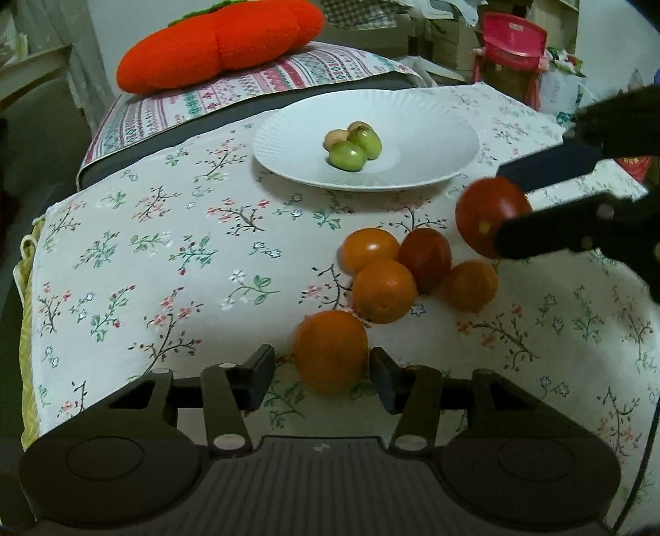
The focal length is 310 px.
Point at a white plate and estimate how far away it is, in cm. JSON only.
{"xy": [429, 142], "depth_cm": 27.2}
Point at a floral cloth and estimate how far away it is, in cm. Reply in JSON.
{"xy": [193, 257], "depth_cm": 22.5}
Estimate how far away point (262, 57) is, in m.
0.349
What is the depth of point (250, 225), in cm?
24.2
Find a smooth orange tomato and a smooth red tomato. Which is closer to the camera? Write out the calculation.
Smooth orange tomato: at (365, 246), depth ~ 18.5 cm
Smooth red tomato: at (489, 201), depth ~ 11.1 cm
Depths: 11.1 < 18.5
Answer: smooth red tomato
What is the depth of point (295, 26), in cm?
33.0
